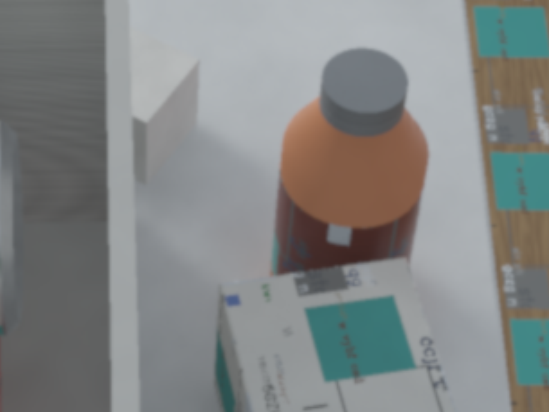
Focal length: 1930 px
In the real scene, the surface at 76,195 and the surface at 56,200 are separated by 0.3 in, point to point.
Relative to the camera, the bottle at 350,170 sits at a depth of 26.8 in.
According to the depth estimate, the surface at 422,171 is 27.4 in from the camera.
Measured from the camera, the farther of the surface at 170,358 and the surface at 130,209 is the surface at 170,358.
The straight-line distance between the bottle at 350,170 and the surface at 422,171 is 1.2 in.
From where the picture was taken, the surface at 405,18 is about 33.9 in away.
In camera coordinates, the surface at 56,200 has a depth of 30.2 in.
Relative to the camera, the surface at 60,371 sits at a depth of 28.9 in.
